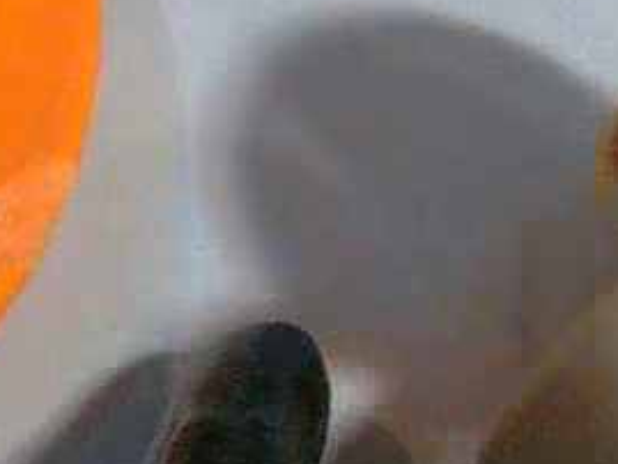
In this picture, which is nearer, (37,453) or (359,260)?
(37,453)

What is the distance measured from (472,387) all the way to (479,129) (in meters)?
0.048

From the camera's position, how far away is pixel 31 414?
10.4 cm

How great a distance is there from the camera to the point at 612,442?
57 millimetres

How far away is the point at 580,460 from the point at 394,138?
0.292 ft

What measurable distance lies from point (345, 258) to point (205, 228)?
19mm

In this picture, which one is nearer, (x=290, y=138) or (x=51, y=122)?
(x=51, y=122)

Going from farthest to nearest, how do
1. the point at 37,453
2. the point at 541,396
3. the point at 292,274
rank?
the point at 292,274 → the point at 37,453 → the point at 541,396

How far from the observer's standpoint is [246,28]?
0.490 feet

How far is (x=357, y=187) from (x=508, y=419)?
7.4 centimetres

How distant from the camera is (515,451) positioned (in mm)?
63

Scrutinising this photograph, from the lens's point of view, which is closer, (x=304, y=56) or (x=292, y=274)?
(x=292, y=274)

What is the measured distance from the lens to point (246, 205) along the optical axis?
0.422 feet

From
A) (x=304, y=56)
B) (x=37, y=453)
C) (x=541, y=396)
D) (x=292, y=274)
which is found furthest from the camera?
(x=304, y=56)

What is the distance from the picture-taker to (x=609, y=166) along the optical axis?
5.06 inches

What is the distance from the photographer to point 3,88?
0.117m

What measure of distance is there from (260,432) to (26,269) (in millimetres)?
35

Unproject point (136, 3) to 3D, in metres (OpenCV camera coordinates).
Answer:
(-0.025, -0.034, 0.145)

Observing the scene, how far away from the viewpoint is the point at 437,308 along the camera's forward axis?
12.5 centimetres

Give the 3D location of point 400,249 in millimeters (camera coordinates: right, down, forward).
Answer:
(13, 3, 130)

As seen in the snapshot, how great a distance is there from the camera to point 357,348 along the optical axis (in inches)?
4.67

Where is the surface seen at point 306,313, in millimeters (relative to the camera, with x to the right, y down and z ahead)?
(0, 11, 120)

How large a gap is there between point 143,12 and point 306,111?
0.093ft
